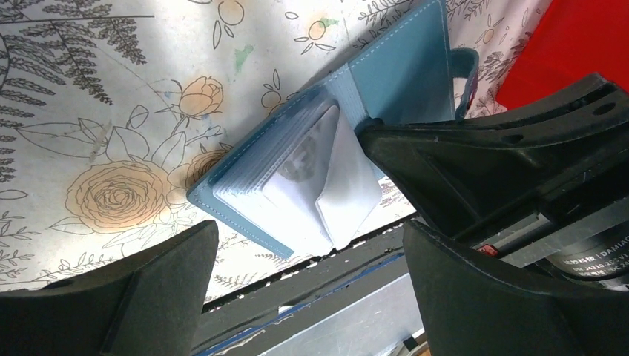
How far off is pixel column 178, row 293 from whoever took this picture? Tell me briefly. Roughly 4.1 inches.
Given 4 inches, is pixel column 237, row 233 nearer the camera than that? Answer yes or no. no
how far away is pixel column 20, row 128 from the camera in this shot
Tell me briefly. About 4.1 inches from the camera.
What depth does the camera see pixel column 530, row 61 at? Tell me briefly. Roughly 9.1 inches from the viewpoint.
